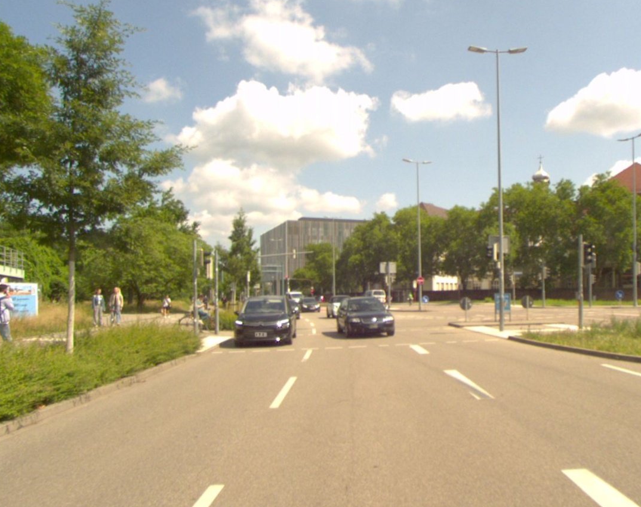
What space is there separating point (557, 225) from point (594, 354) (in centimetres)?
7198

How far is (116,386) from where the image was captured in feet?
33.9

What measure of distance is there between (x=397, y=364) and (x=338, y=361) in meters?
1.81

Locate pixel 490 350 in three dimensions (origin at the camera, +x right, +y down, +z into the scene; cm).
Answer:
(457, 261, 1389)

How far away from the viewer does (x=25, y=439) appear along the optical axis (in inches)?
279

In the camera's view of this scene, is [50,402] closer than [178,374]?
Yes

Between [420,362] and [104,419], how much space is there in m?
6.95

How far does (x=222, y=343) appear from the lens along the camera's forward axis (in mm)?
19680

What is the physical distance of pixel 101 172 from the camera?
1127cm

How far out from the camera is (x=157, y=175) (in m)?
11.1

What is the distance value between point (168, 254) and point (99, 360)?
36.0 meters

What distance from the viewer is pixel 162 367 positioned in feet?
41.6

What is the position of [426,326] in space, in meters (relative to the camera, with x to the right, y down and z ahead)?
(4.89, 3.36, 24.03)

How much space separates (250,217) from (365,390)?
70.9 feet

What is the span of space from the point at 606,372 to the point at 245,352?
10.6 meters

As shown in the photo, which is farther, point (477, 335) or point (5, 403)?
point (477, 335)

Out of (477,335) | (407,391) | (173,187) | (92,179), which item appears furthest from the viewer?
(173,187)

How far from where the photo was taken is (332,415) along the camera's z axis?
7.44 meters

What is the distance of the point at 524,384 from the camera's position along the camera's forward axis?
8.92 m

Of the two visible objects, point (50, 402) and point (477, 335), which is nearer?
point (50, 402)

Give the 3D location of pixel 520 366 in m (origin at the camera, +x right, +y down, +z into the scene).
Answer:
(4.29, 2.42, 11.00)

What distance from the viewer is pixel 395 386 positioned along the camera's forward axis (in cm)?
943

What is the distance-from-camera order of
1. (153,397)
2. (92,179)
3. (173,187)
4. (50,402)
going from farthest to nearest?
(173,187), (92,179), (153,397), (50,402)
